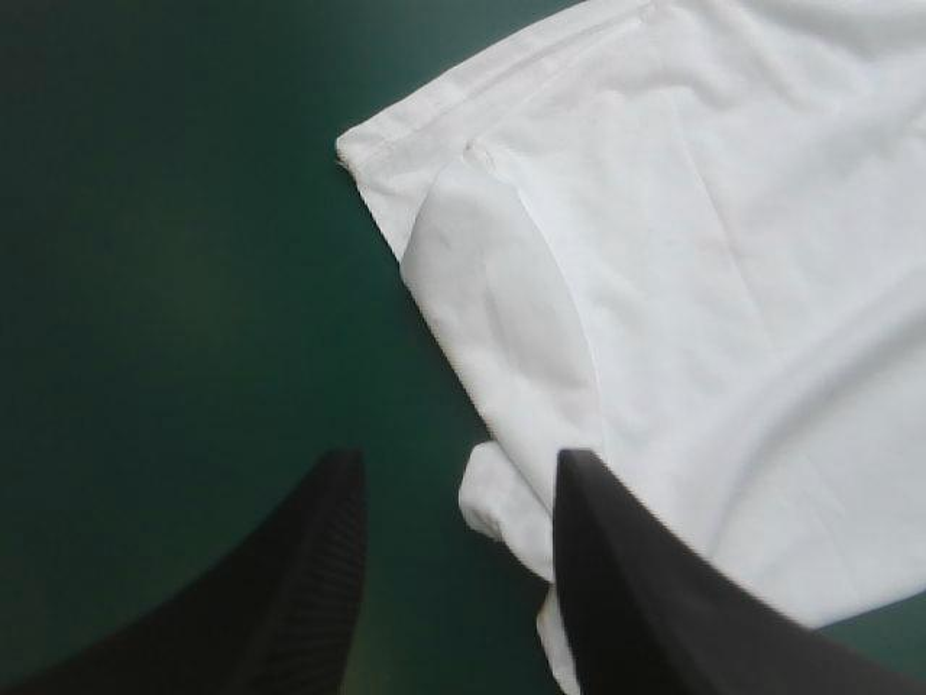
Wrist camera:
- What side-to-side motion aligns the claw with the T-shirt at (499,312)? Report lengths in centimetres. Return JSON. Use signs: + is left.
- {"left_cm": -2.0}
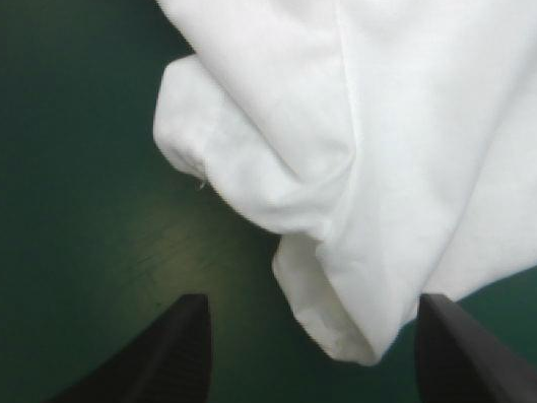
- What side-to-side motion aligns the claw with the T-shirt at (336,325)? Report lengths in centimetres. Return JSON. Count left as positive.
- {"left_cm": -0.8}
